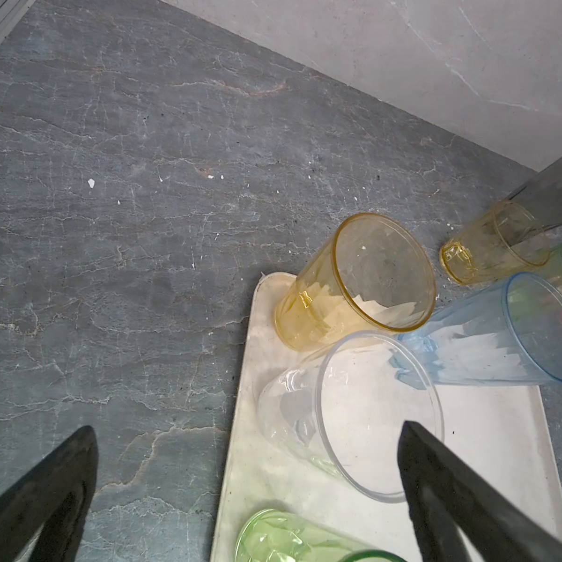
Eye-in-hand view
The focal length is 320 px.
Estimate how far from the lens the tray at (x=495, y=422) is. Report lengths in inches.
14.3 inches.
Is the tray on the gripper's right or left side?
Right.
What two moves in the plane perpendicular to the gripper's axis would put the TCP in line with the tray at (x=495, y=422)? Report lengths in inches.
Right by 11.2 inches / down by 8.9 inches.
